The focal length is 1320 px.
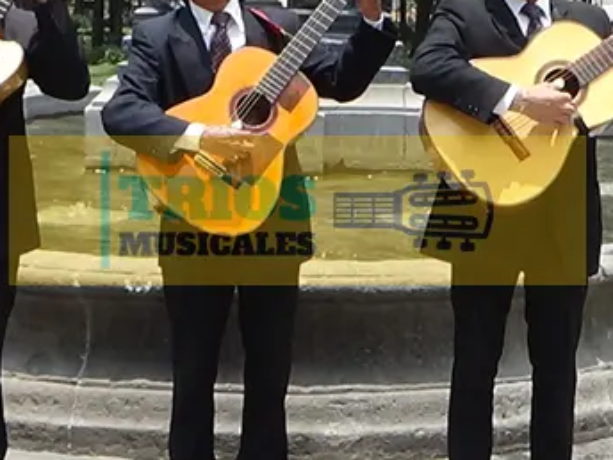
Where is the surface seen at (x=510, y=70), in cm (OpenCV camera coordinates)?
(64, -50, 414)

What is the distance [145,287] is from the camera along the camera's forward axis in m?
5.21

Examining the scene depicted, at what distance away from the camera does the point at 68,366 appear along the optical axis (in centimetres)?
536

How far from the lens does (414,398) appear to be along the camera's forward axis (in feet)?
17.3

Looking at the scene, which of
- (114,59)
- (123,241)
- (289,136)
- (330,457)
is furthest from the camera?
(114,59)

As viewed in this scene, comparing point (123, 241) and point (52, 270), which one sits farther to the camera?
point (123, 241)

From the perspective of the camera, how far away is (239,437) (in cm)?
502

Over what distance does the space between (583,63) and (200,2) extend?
4.04 ft

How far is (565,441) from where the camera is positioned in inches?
176

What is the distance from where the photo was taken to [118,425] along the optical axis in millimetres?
5195

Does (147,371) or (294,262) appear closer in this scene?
(294,262)

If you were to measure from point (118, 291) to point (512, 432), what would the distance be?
169cm

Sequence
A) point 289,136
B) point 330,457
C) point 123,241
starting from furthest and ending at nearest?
1. point 123,241
2. point 330,457
3. point 289,136

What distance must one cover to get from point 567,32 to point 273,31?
3.16 ft

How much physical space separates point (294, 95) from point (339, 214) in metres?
3.93

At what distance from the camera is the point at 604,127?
4131mm

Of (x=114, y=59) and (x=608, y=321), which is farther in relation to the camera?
(x=114, y=59)

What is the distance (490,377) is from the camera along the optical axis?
443 cm

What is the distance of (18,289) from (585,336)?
94.7 inches

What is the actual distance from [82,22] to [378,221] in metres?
45.4

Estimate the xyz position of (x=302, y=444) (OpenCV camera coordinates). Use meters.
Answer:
(-0.02, 0.84, 5.16)

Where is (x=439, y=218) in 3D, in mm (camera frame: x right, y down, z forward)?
(441, -39, 4382)

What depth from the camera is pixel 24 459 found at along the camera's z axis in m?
5.18
